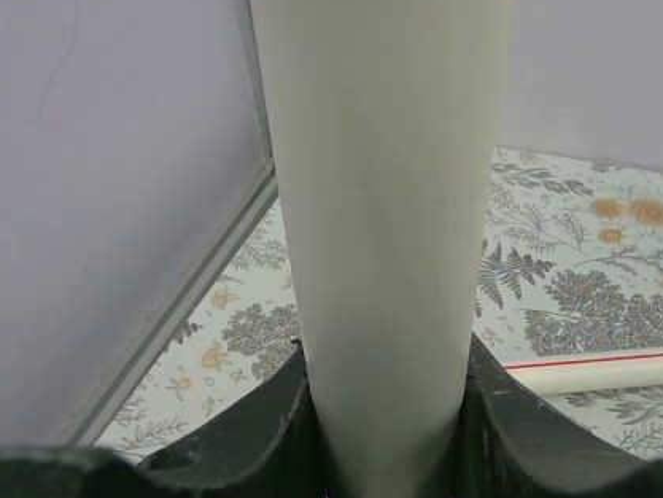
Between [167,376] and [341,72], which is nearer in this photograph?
[341,72]

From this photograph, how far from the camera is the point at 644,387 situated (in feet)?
1.32

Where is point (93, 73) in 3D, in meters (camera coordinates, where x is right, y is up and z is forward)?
(-0.164, 0.121, 0.452)

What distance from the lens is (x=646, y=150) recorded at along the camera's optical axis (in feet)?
1.88

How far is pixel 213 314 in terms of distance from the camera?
1.617 ft

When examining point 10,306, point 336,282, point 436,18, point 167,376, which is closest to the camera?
point 436,18

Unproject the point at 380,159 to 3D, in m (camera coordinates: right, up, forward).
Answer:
(0.006, 0.010, 0.069)

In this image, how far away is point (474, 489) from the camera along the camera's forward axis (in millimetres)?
99

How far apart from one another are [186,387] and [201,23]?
31.4 centimetres

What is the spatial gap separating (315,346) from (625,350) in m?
0.39

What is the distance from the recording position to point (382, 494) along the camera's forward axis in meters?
0.11

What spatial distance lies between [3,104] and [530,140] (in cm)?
45.3

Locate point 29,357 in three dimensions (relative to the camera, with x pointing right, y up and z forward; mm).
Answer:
(-202, -73, 440)

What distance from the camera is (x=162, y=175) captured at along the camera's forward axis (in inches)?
21.51

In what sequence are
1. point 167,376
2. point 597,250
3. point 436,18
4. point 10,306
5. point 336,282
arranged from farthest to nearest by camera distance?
point 597,250 → point 167,376 → point 10,306 → point 336,282 → point 436,18

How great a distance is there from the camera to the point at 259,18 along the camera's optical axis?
6.7 cm

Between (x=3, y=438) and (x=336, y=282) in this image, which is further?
(x=3, y=438)

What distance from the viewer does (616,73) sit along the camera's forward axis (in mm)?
539

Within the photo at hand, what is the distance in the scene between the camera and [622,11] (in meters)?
0.51

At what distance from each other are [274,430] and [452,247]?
0.118 ft

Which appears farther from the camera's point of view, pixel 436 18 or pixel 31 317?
pixel 31 317

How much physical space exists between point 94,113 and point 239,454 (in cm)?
42.8

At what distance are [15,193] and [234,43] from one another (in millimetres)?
283
